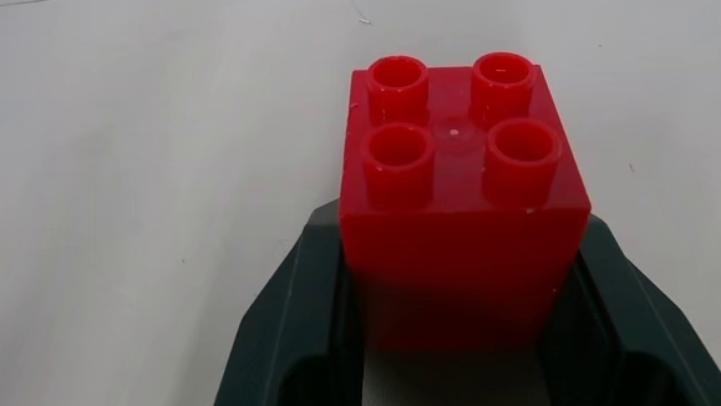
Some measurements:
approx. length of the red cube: 2 inches
